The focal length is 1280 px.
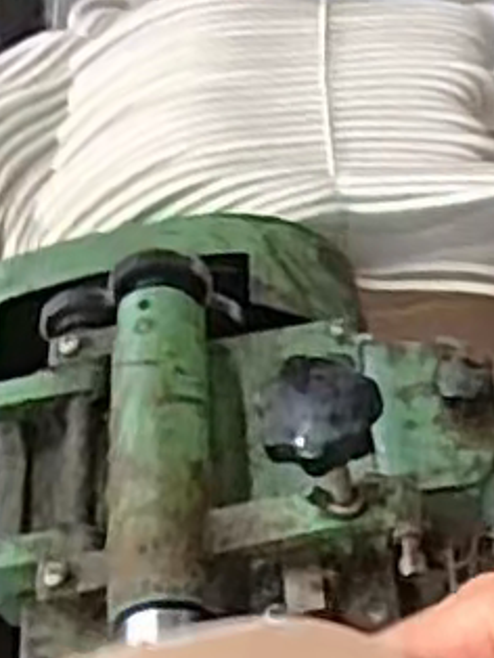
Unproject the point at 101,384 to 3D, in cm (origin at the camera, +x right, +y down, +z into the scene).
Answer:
(-5.6, 2.1, 51.2)

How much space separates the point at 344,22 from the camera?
2.271 feet

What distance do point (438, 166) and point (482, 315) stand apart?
81mm

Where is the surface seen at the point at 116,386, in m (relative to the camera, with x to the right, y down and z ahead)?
(-0.048, 0.021, 0.486)

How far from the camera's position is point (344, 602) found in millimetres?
456

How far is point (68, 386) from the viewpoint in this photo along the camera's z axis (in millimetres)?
513

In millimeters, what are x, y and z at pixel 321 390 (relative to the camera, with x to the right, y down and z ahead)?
(23, 19, 386)

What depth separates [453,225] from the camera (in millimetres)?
635

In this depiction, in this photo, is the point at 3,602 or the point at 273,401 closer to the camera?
the point at 273,401

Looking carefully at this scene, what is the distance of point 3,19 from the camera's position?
3.408 ft

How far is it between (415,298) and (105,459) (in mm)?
237

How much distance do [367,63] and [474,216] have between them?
0.363 feet

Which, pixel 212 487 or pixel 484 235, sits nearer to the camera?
pixel 212 487

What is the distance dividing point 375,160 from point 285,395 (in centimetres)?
28.4

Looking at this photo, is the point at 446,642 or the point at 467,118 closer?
the point at 446,642

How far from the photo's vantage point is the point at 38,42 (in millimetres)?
848

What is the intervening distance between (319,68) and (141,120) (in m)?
0.098

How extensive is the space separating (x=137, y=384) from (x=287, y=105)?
0.780 feet

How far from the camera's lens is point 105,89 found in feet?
2.334

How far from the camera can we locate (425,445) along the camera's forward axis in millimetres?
486

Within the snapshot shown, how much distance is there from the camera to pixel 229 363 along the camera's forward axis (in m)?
0.538

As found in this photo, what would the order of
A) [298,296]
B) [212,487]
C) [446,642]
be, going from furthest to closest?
[298,296]
[212,487]
[446,642]

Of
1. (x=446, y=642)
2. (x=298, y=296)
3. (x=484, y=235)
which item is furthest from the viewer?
(x=484, y=235)
